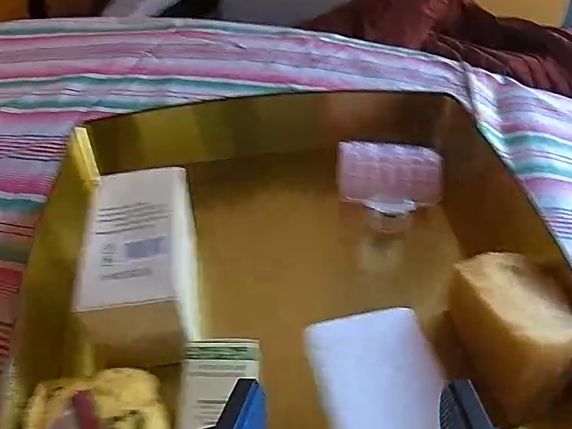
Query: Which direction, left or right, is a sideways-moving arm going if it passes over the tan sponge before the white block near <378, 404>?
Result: left
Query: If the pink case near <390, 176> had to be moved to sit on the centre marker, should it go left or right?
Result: left
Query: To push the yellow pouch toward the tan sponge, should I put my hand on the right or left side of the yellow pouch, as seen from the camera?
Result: left
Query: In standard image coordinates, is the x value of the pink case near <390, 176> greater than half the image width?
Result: yes
